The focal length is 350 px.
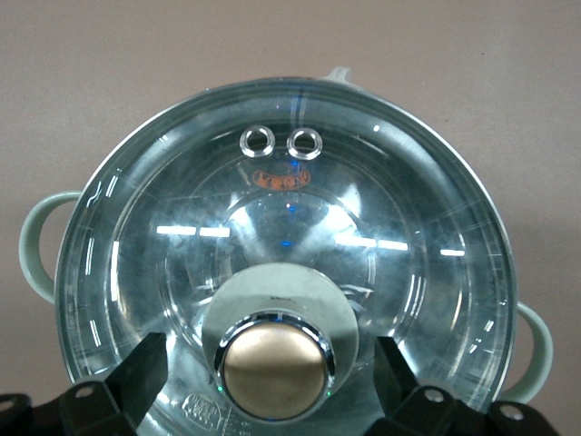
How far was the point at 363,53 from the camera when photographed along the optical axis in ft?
0.96

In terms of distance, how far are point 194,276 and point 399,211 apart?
10.9cm

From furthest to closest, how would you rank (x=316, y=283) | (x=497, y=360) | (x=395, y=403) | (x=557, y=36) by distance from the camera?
1. (x=557, y=36)
2. (x=497, y=360)
3. (x=316, y=283)
4. (x=395, y=403)

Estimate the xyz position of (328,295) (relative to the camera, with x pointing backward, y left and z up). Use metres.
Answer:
(-0.145, -0.014, -0.030)

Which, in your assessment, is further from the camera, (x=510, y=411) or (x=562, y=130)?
(x=562, y=130)

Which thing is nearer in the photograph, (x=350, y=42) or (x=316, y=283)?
(x=316, y=283)

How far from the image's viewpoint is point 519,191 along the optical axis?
302 millimetres

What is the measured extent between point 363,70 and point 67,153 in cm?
26.9

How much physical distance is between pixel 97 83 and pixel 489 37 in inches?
13.19

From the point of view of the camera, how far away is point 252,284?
141 millimetres

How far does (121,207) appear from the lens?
0.18 meters

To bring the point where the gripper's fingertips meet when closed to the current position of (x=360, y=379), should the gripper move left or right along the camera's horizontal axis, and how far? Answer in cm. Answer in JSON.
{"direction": "right", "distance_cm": 4.4}

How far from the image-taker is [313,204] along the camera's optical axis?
17.0cm

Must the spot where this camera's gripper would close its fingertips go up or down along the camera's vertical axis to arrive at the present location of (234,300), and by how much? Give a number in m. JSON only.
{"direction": "up", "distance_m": 0.031}

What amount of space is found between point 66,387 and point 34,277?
199mm

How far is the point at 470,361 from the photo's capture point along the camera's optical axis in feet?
0.56

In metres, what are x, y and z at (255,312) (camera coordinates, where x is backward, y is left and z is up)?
(-0.128, 0.014, -0.033)

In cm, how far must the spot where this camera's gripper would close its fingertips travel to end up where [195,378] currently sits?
4.8

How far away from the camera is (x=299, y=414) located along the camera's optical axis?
0.12 metres

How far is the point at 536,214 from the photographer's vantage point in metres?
0.30

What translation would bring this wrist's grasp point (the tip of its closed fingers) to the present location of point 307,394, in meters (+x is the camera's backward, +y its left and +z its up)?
(0.040, -0.015, 0.001)

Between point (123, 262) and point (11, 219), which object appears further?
point (11, 219)

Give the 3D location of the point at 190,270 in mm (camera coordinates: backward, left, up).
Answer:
(-181, 53, -25)

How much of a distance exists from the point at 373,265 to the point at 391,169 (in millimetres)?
48

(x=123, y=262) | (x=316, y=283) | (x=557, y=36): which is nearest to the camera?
(x=316, y=283)

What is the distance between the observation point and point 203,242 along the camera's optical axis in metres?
0.18
